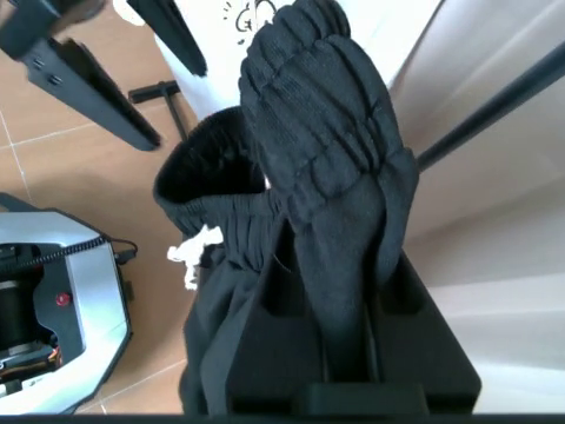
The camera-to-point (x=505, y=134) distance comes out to 56.8 centimeters.
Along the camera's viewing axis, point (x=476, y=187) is 67.3 centimeters out.
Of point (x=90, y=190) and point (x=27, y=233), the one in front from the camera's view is point (x=27, y=233).
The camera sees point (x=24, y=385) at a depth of 87.6 centimeters.
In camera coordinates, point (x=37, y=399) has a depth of 83.4 centimeters.
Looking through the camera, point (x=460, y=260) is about 80.3 centimeters away.
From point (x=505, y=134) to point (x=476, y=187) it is 13.0 centimeters.
